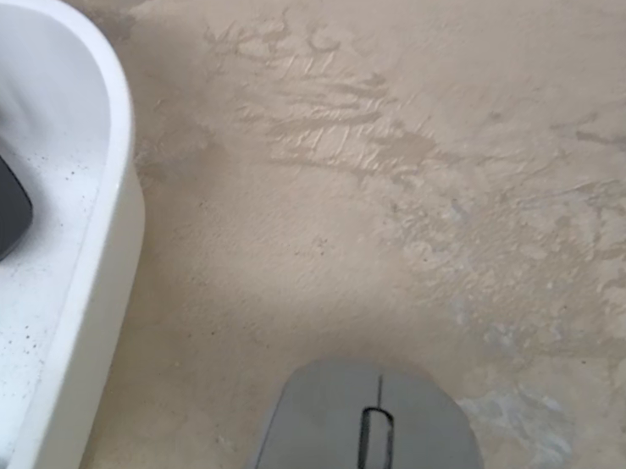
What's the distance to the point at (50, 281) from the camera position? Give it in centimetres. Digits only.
19.3
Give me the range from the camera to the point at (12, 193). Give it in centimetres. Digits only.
18.3
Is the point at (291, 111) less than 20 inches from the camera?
Yep.
